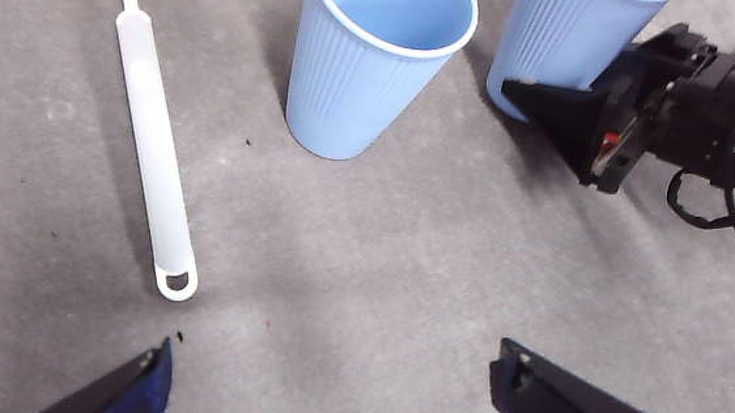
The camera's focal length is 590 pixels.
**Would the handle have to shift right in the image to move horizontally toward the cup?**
yes

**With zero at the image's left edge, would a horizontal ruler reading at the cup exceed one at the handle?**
yes

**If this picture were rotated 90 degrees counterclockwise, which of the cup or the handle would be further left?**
the cup

